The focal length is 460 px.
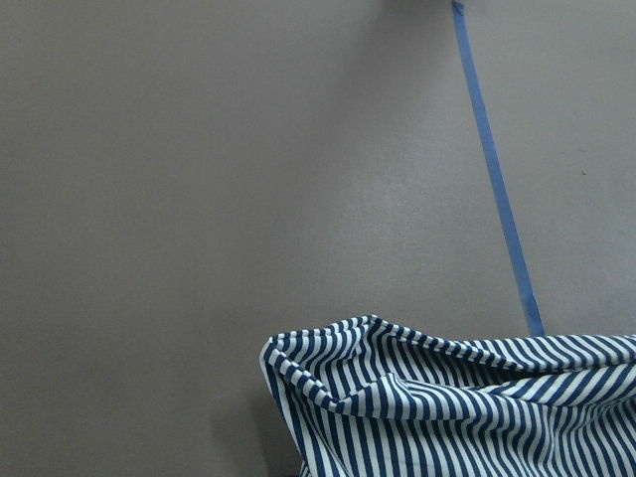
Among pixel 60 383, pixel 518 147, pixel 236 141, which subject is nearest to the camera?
pixel 60 383

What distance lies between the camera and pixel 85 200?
0.26 meters

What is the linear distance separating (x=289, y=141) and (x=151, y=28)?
0.13m

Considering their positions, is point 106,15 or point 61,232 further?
point 106,15

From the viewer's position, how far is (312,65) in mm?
331

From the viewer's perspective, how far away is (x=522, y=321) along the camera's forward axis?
0.28 m

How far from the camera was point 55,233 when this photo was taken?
249mm

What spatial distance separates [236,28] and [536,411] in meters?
0.31

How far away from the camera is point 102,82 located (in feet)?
0.96

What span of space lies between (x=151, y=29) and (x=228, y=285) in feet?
0.63

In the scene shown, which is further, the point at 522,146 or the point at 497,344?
the point at 522,146

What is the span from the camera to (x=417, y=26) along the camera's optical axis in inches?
14.53

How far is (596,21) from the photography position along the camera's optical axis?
419 mm

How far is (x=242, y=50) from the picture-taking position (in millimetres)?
324

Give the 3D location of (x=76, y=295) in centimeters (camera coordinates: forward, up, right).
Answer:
(23.9, -2.8, -12.5)

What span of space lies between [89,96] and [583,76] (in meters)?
0.38

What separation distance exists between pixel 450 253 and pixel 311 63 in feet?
0.55

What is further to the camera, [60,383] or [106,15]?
[106,15]

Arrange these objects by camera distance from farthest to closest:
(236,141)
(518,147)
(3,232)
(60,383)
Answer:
(518,147) > (236,141) > (3,232) > (60,383)

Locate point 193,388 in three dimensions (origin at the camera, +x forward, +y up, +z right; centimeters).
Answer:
(23.2, -7.4, -6.3)

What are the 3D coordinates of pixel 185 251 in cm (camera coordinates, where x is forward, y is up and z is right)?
(25.9, -0.6, -7.4)

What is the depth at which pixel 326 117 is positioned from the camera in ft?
1.03

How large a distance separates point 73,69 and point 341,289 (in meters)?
0.22
